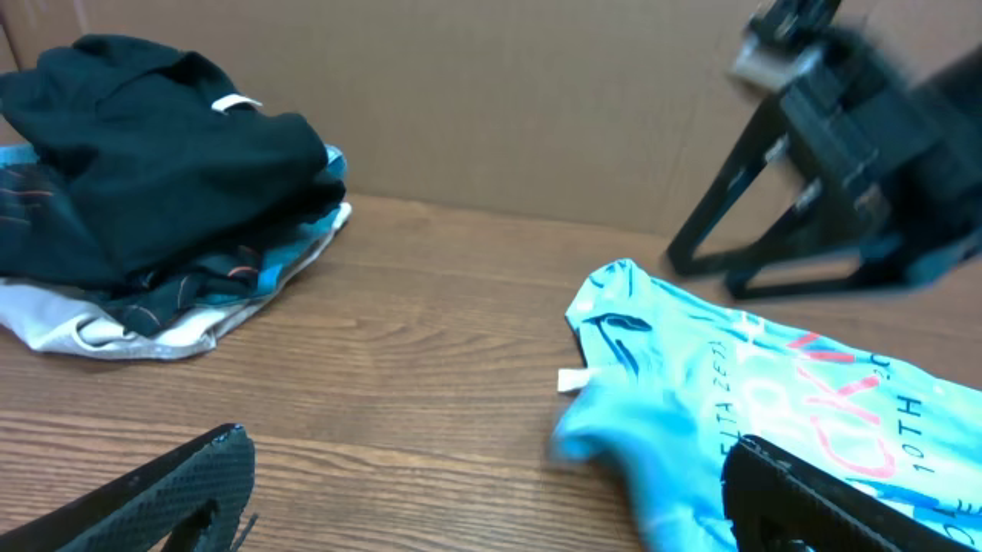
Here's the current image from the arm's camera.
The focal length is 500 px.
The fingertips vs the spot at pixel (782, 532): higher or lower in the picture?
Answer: Higher.
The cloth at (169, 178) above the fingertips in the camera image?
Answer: Yes.
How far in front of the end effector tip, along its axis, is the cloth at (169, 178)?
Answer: 23.1 centimetres.
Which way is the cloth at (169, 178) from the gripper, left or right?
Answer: Left.
